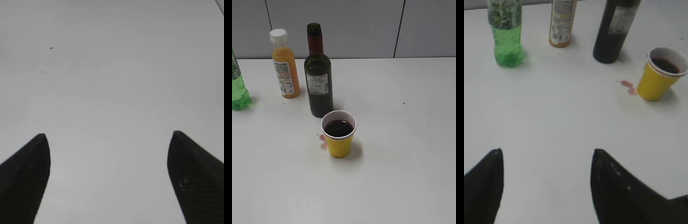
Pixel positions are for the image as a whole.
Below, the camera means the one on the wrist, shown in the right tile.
Edge to edge, the cup at (x=662, y=75) spans 6.0cm.
From where the picture was taken, the cup at (x=662, y=75) is about 38.5cm away.
